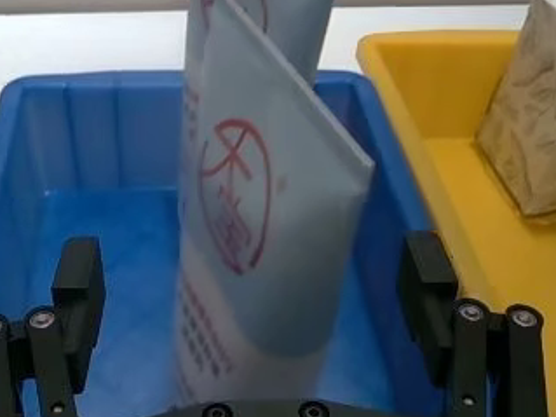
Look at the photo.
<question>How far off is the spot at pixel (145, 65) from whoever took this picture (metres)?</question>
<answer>About 0.449 m.</answer>
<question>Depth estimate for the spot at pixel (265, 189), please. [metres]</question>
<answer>About 0.165 m.</answer>
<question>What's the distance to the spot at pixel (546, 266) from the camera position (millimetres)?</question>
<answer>About 369 mm.</answer>
